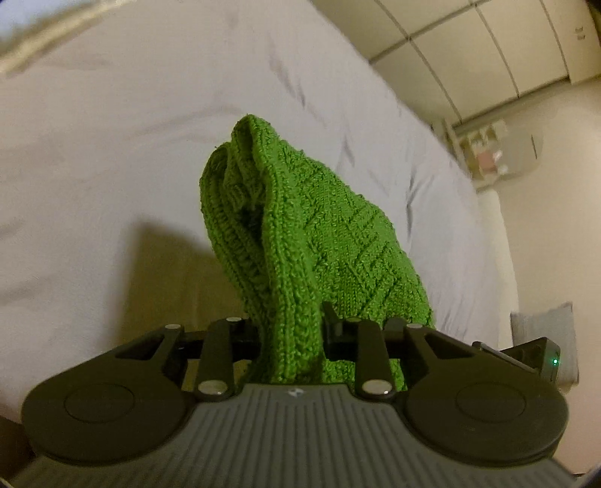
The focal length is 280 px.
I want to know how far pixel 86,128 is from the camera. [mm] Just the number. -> 229
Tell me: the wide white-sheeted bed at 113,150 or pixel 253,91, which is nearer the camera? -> wide white-sheeted bed at 113,150
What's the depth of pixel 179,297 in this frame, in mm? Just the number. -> 267
